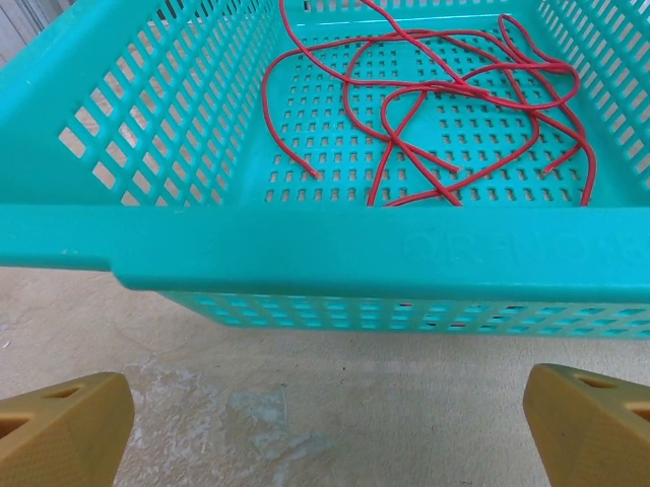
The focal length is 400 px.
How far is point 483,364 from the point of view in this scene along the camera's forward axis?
154 millimetres

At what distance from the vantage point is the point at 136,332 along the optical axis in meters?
0.177

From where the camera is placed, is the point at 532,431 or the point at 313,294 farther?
the point at 532,431

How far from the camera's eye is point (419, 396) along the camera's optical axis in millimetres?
149

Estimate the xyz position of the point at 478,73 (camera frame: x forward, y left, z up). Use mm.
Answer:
(269, -108, 115)

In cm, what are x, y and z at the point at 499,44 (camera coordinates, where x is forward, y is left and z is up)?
(28.8, -13.1, 14.5)

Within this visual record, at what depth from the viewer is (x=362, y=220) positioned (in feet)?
0.208

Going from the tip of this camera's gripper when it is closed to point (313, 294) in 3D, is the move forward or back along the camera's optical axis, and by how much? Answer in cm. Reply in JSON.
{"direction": "back", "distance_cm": 2.8}

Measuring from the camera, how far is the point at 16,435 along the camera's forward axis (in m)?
0.065

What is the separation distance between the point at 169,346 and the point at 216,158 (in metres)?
0.093

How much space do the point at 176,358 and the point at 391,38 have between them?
0.278 m

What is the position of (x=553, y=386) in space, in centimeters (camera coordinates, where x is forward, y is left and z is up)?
(8.3, -4.9, -3.1)

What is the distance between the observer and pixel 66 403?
75 mm

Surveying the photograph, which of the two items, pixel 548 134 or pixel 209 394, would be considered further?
pixel 548 134

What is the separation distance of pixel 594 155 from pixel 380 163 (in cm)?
11.2

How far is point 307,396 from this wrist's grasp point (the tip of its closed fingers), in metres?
0.064

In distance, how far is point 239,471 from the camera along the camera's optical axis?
138 millimetres

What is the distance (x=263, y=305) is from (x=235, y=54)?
0.179 m

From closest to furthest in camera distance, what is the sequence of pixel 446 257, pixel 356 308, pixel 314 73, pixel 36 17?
pixel 446 257 < pixel 356 308 < pixel 314 73 < pixel 36 17

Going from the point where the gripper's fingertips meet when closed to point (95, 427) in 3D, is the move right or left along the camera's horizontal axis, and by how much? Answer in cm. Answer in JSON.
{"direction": "left", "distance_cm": 4.7}

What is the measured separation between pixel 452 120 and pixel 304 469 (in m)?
0.206

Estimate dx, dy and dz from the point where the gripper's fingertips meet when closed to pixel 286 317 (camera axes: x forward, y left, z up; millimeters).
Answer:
(47, 13, 7)

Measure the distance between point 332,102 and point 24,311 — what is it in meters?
0.212

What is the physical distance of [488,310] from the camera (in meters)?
0.116

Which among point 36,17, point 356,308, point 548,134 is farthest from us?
point 36,17

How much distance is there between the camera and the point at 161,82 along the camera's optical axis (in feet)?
0.542

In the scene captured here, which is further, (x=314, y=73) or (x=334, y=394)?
(x=314, y=73)
